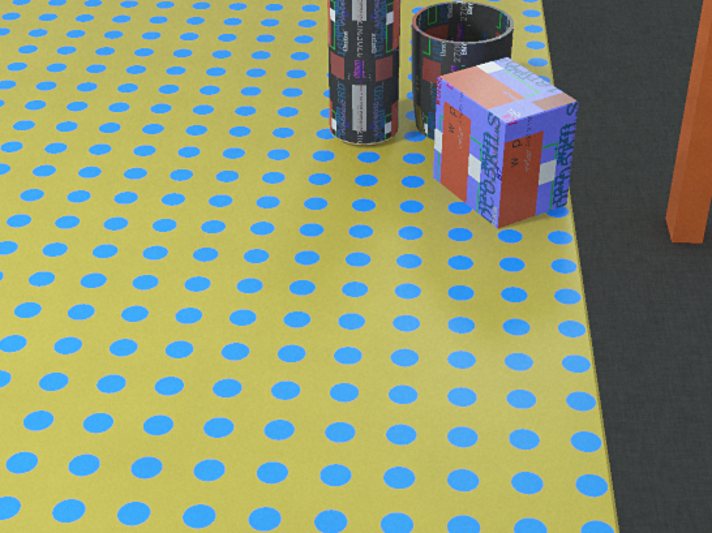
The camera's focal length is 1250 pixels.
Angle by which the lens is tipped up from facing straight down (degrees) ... 55
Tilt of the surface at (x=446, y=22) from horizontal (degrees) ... 90
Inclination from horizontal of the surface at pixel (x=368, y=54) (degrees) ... 90
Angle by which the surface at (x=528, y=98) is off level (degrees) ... 0
